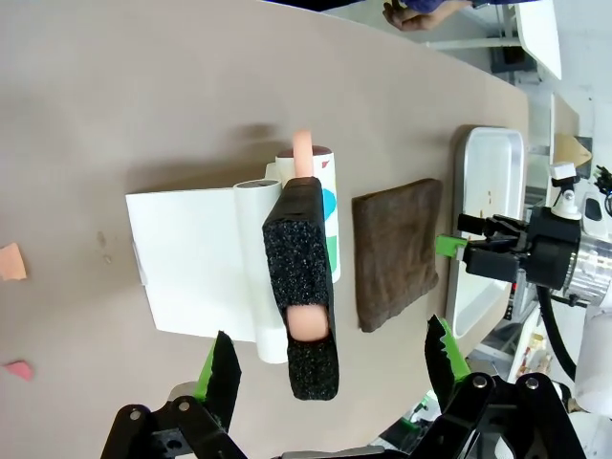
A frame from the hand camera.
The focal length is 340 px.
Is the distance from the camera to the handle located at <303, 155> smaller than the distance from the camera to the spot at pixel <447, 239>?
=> yes
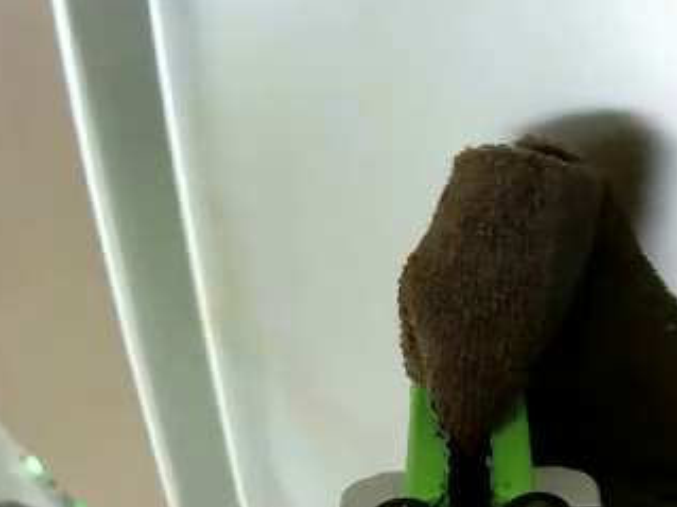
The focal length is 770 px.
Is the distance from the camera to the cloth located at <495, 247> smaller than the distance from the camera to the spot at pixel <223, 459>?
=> yes
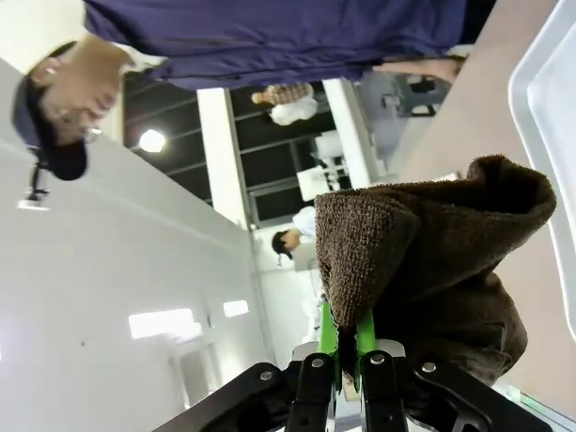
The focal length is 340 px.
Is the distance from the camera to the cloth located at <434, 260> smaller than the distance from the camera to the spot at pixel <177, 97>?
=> yes
